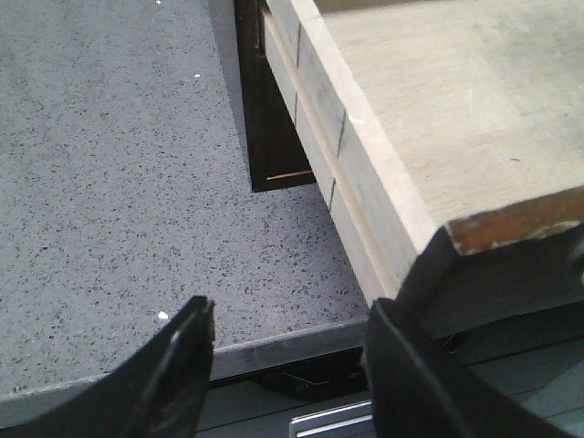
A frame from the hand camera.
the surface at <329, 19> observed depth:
277 mm
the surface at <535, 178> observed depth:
208 mm
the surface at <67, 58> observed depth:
454 mm
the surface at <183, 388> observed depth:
86 mm
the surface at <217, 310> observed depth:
285 mm
